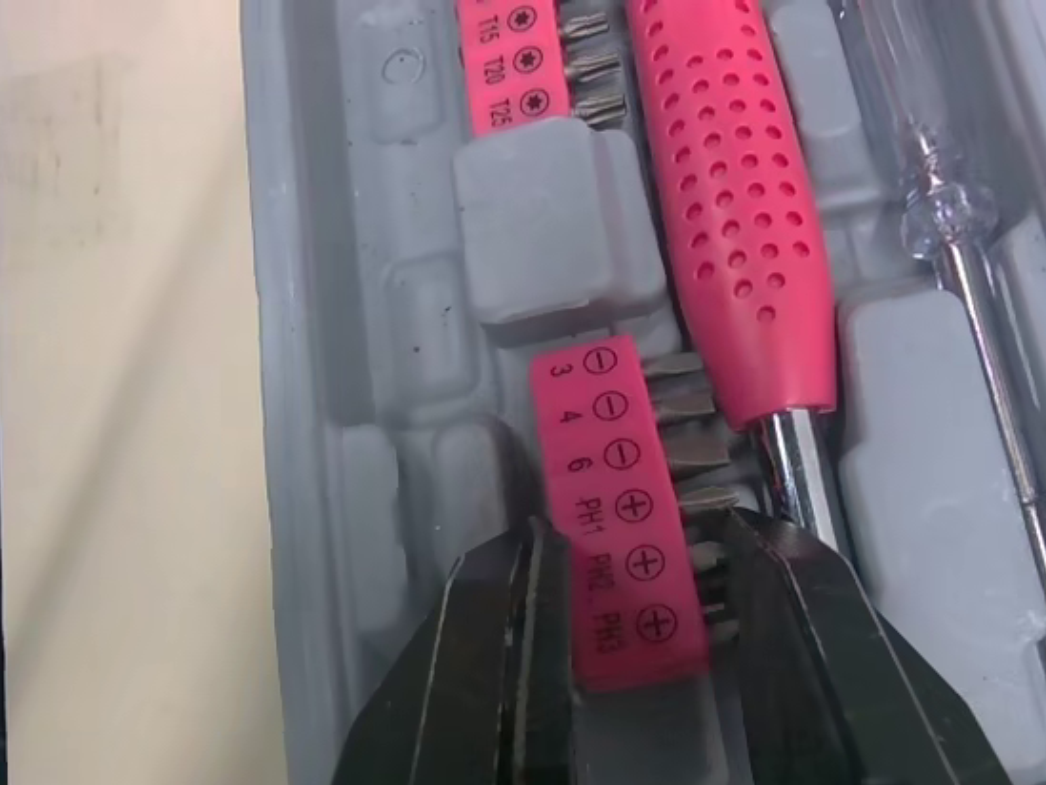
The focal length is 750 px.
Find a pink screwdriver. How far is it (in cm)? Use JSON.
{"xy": [728, 212], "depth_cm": 10.5}
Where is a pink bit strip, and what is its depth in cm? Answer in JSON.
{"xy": [597, 439], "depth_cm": 10.3}
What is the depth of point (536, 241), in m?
0.110
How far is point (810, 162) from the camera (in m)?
0.113
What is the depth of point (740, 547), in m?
0.092
